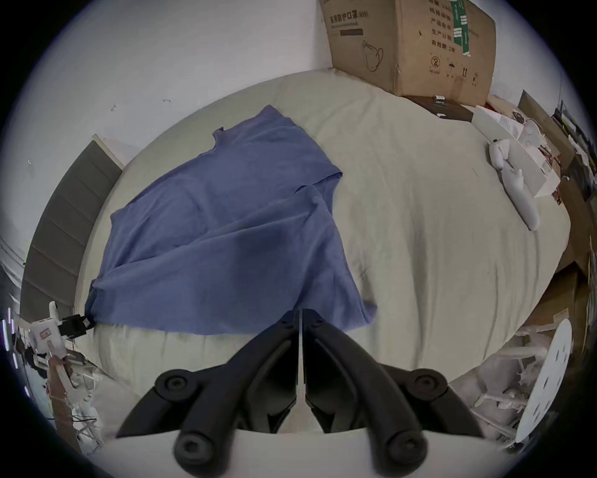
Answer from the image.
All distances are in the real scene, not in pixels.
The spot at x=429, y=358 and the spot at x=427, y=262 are ten centimetres apart.
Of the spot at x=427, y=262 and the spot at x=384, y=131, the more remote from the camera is the spot at x=384, y=131.
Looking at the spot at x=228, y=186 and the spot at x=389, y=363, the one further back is the spot at x=228, y=186.
